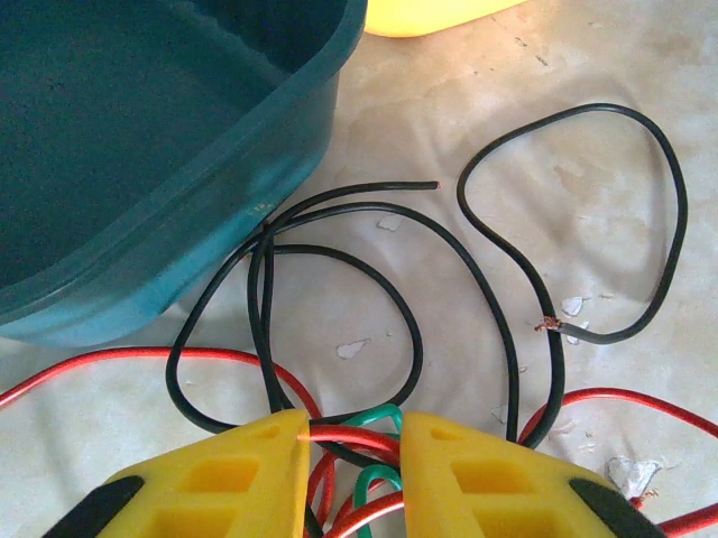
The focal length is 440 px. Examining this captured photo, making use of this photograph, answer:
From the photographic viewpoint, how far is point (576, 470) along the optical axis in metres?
0.066

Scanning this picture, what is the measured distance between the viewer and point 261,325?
0.149 m

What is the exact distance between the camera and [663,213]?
0.175m

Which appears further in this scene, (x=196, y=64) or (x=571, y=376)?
(x=196, y=64)

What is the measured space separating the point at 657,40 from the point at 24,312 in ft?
0.907

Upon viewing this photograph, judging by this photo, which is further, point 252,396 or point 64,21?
point 64,21

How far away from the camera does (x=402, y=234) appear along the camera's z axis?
0.167 m

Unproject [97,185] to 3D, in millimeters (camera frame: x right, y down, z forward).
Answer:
(-97, -33, 167)

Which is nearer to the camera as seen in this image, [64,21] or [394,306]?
[394,306]

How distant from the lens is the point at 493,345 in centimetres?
15.2

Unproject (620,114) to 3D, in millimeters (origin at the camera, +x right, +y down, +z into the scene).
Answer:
(120, -70, 194)

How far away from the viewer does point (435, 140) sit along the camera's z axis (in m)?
0.185

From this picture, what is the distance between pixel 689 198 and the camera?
17.8 cm

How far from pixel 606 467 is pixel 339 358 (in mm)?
92

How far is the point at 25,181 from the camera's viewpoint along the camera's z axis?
0.167 metres

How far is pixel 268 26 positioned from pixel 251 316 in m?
0.117

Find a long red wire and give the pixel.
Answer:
(137,352)

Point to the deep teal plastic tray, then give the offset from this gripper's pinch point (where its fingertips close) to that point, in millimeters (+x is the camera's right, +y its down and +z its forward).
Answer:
(136, 168), offset (-85, -75, 77)

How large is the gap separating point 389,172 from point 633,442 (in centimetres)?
12.7
